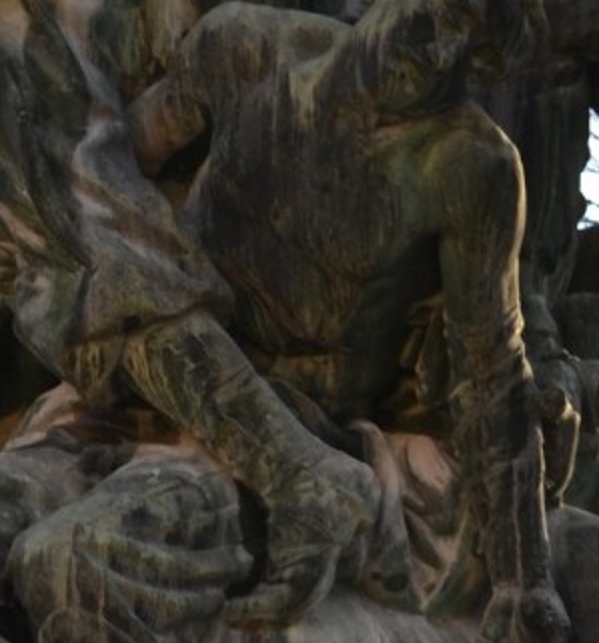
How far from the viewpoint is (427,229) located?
834 cm

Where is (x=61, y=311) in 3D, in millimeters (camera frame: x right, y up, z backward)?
(-384, 16, -8513)

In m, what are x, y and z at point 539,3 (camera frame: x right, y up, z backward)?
(0.38, 0.50, -8.39)

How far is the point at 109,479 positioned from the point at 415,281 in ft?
1.99

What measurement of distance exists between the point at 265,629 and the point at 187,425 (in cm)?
42

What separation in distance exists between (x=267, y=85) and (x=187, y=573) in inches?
32.3

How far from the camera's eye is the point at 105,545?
7988 millimetres

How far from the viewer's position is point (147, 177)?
870 centimetres

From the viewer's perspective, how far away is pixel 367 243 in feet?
27.3

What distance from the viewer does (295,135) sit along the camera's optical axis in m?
8.33

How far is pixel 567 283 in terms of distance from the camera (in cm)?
967

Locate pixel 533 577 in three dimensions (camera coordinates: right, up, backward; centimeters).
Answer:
(37, -41, -841)

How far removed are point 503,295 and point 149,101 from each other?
28.7 inches

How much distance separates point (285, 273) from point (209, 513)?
0.45m

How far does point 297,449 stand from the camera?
831 centimetres

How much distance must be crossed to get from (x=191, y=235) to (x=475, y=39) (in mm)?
614

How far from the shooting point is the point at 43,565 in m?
7.95

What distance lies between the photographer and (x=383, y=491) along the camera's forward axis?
848 cm
